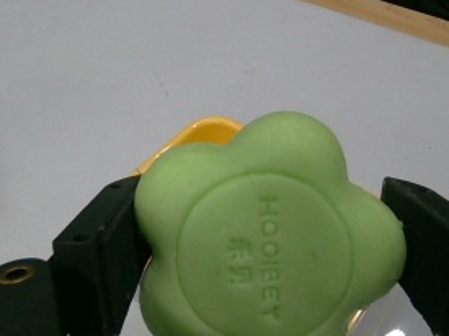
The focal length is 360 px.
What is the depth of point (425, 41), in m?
0.308
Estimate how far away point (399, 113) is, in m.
0.258
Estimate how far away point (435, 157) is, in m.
0.234
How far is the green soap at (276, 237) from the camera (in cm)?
7.7
